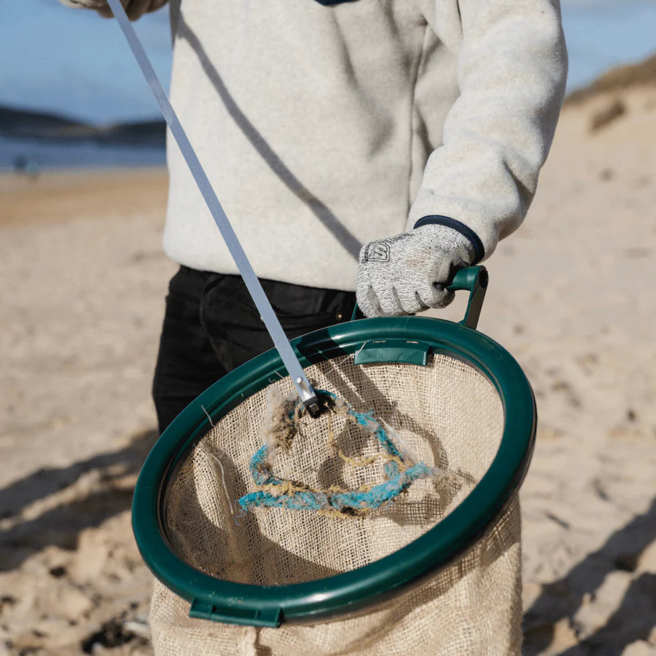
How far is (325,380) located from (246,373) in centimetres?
11

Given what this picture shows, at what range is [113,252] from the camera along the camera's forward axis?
6.21m

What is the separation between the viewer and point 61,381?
3477 mm

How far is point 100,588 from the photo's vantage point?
197 centimetres

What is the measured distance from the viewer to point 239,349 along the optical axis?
1273 millimetres

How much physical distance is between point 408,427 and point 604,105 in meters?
16.5

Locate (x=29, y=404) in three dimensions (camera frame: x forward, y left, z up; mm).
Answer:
(3236, 1307, -334)

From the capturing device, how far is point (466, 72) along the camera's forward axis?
1.02 meters

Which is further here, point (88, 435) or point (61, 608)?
point (88, 435)

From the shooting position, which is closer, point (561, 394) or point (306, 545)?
point (306, 545)

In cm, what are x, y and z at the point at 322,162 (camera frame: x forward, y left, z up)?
(118, 1, 26)

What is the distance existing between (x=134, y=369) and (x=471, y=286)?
2.86 m

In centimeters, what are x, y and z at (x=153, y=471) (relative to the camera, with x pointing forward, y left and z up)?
(87, 20, -17)

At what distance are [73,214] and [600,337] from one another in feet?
26.3

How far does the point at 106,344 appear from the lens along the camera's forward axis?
155 inches

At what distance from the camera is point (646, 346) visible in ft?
10.6

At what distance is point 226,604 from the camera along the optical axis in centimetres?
70

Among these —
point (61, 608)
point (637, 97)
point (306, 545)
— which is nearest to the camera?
point (306, 545)

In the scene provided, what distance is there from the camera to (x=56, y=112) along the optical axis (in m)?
28.4

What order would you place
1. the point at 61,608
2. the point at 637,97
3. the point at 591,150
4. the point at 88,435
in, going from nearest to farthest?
the point at 61,608
the point at 88,435
the point at 591,150
the point at 637,97

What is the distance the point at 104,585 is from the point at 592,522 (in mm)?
1371

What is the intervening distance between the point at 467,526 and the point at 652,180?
756cm

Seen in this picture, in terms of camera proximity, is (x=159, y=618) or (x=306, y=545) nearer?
(x=159, y=618)
